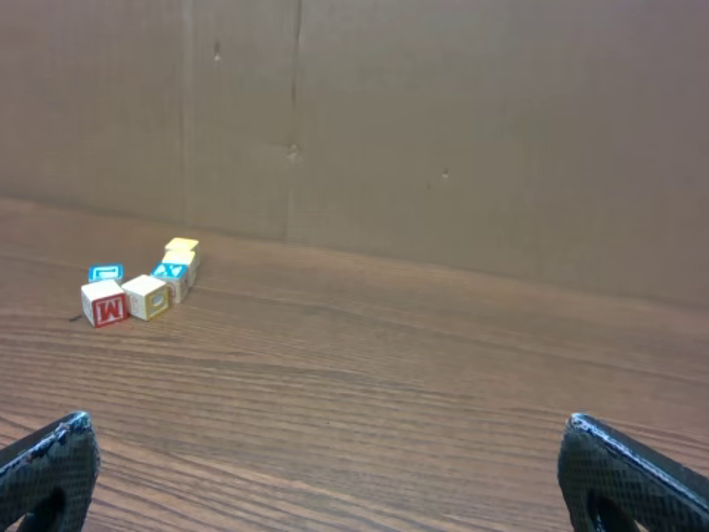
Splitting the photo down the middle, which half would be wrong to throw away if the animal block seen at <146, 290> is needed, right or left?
left

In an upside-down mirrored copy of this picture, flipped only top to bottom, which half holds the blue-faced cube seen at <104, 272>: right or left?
left

